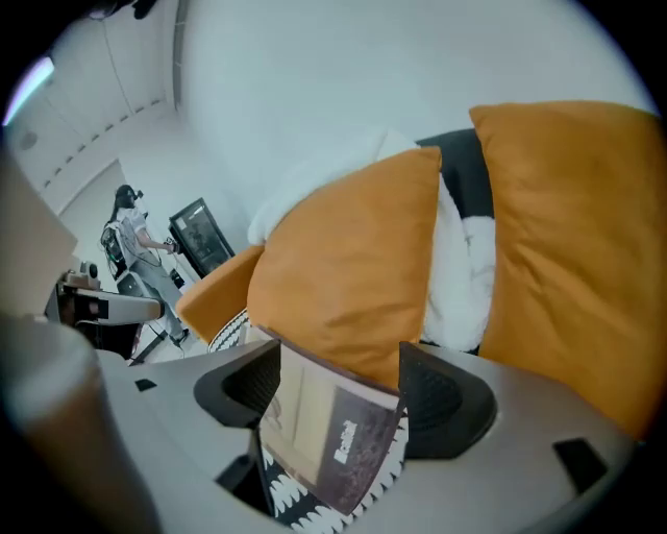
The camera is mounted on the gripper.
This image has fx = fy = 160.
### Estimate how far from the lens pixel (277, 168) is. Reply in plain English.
Measured from the camera, pixel (277, 168) is 603mm away.

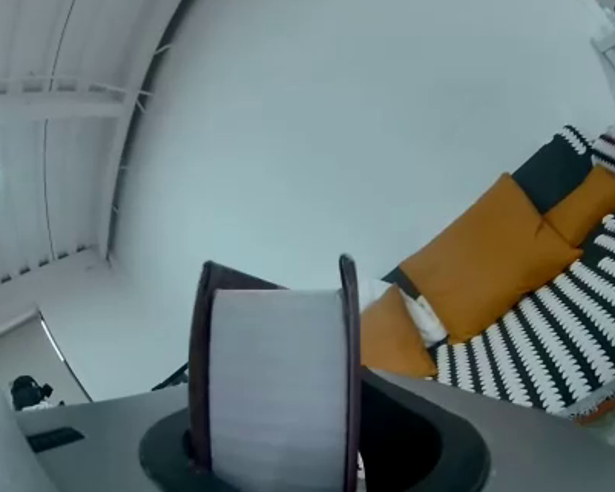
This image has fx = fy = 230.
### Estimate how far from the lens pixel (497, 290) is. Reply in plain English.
Measured from the camera, pixel (497, 290) is 591mm away.

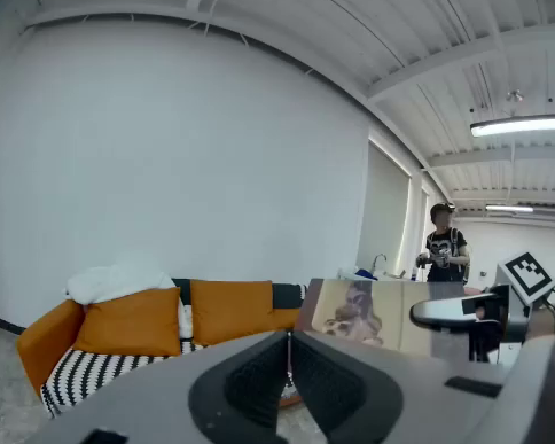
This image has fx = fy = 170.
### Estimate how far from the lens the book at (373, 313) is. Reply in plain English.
Measured from the camera, the book at (373, 313) is 203mm away.

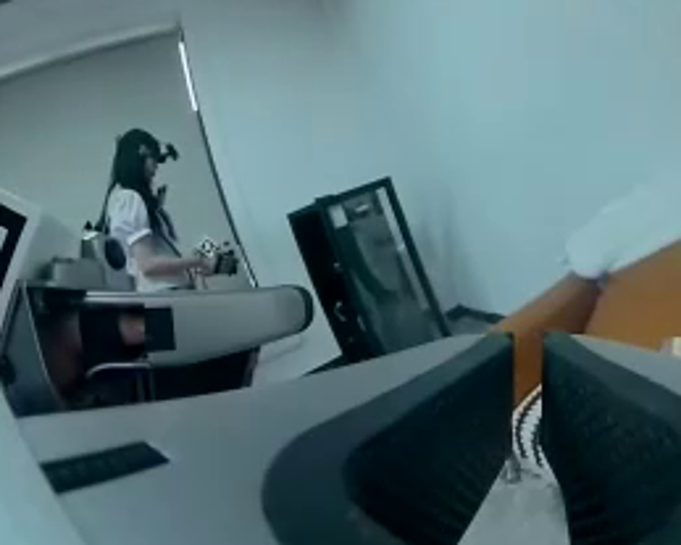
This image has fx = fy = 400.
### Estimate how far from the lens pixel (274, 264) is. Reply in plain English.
Measured from the camera, pixel (274, 264) is 2571mm away.

